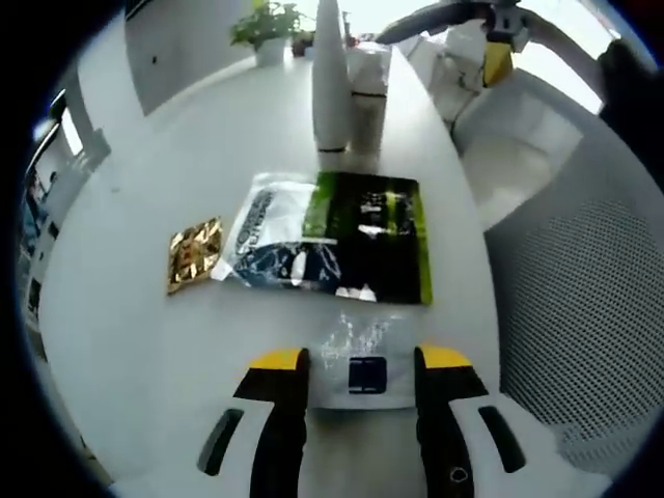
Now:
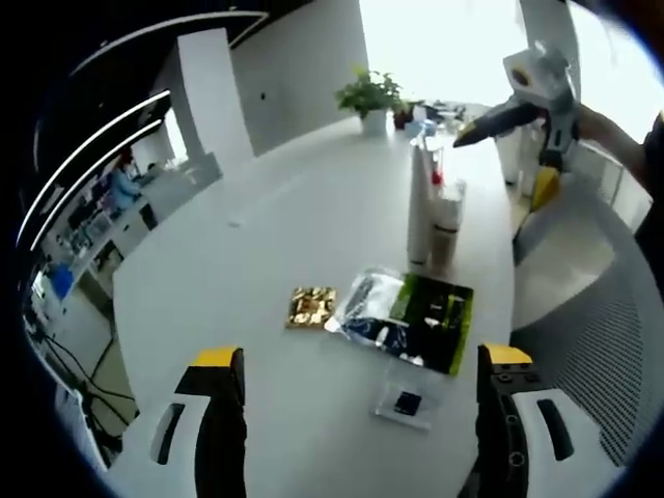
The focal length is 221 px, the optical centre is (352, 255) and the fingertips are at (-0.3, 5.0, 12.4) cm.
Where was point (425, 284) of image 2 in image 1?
[349, 181]
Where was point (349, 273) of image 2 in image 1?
[238, 192]
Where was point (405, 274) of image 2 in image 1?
[317, 174]
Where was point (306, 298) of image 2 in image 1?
[186, 242]
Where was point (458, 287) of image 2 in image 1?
[396, 180]
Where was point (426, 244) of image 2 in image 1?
[344, 121]
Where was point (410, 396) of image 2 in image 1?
[367, 362]
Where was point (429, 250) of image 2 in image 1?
[347, 130]
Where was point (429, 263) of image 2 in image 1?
[349, 153]
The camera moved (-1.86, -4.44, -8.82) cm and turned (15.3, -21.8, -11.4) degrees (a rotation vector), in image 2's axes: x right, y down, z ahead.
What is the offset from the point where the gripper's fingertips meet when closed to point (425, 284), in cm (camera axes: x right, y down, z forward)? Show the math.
Match in image 1: (349, 181)
Lens distortion: too large to triangulate
Depth by eye ≈ 27.5 cm
Right of the camera ≈ 9.6 cm
Down from the camera ≈ 3.8 cm
From the fingertips = (right, down, depth) - fingertips = (9.6, 3.8, 27.5) - (-0.3, 5.0, 12.4) = (9.9, -1.2, 15.1) cm
Between the fingers? no
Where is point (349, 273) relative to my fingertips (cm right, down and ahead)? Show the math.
Match in image 1: (238, 192)
Lens distortion: too large to triangulate
Depth by eye ≈ 31.6 cm
Right of the camera = (x - centre x) · depth / focal length = (349 - 352) · 31.6 / 221 = -0.4 cm
Down from the camera = (y - centre y) · depth / focal length = (273 - 255) · 31.6 / 221 = 2.6 cm
From the fingertips = (right, down, depth) - fingertips = (-0.4, 2.6, 31.6) - (-0.3, 5.0, 12.4) = (-0.1, -2.4, 19.2) cm
Between the fingers? no
